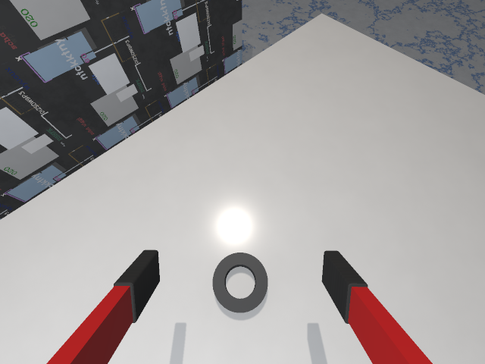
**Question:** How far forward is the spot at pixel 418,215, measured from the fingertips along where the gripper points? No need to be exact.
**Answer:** 14 centimeters

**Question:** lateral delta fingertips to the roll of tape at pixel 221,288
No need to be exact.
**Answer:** Left: 2 centimeters

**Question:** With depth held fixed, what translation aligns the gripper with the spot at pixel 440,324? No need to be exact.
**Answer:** Right: 20 centimeters / down: 10 centimeters

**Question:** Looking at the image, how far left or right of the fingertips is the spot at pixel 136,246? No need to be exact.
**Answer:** Left: 12 centimeters

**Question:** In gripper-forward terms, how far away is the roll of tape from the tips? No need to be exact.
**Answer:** 7 centimeters

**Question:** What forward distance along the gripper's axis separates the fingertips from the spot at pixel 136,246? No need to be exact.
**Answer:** 11 centimeters

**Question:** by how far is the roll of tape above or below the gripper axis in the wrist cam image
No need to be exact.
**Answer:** Down: 7 centimeters

